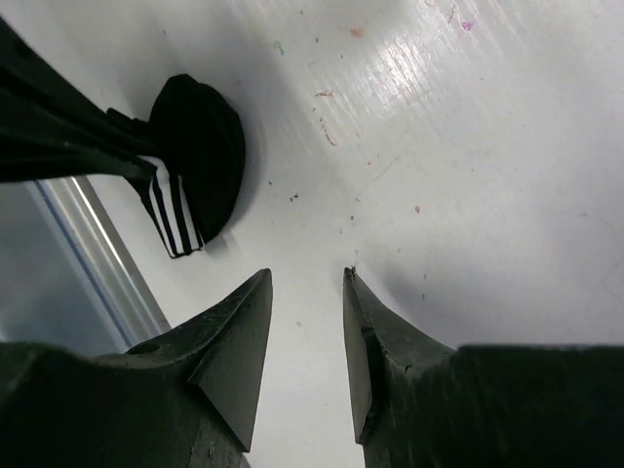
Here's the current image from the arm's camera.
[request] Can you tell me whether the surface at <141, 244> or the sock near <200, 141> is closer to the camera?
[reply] Closer: the sock near <200, 141>
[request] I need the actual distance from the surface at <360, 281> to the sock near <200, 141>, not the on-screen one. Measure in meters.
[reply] Looks like 0.125 meters.
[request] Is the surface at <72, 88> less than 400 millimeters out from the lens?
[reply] Yes
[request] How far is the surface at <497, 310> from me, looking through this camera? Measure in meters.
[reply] That's 0.151 meters.
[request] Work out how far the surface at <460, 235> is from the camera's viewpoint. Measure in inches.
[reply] Approximately 5.9 inches.
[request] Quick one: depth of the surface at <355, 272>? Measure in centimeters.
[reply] Roughly 18.4 centimeters from the viewpoint.
